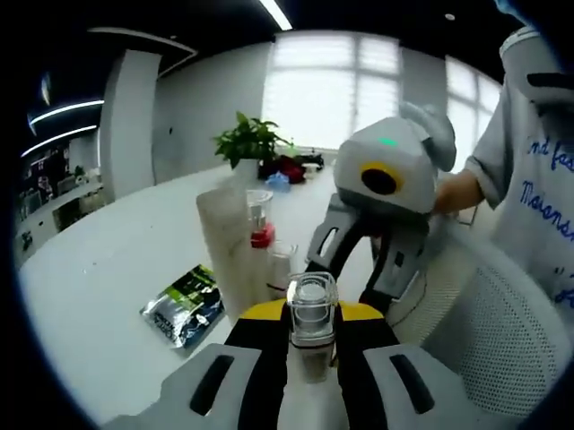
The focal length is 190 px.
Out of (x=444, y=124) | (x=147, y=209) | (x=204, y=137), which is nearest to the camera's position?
(x=444, y=124)

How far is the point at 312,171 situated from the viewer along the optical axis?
1.180m

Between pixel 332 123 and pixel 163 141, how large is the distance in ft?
8.535

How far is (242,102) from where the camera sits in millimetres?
1976

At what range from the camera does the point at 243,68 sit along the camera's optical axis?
1783mm

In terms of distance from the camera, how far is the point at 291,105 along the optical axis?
196.4 cm

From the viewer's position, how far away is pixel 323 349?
0.301ft

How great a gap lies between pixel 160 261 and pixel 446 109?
9.312 feet

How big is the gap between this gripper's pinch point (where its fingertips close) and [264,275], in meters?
0.064

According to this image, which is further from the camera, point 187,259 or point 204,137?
point 204,137

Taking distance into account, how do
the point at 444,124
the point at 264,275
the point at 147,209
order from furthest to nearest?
1. the point at 147,209
2. the point at 264,275
3. the point at 444,124

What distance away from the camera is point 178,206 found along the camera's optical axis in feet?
1.918

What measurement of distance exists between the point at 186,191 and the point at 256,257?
0.814 m

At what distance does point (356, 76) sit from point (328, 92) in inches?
16.33

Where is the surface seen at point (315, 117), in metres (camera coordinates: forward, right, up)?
(1.998, 0.117, 1.212)

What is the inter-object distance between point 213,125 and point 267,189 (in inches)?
79.93

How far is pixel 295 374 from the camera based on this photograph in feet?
0.518

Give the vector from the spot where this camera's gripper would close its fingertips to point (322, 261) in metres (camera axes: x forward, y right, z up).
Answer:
(0.024, 0.016, 0.019)

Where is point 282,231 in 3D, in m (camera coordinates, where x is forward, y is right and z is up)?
(0.472, -0.056, -0.026)

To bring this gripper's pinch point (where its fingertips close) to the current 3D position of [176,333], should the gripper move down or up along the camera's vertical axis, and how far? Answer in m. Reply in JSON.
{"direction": "down", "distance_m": 0.097}

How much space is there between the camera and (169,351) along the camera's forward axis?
147 millimetres

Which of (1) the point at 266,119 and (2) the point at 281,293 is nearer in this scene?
(2) the point at 281,293

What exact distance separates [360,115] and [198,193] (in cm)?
196.6

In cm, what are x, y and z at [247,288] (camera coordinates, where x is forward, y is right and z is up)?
(15.1, -5.0, -5.8)

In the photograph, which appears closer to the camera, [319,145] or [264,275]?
[264,275]

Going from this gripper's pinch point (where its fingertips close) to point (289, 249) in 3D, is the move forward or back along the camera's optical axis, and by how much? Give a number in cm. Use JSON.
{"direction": "forward", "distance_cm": 5.6}

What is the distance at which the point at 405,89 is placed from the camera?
5.290ft
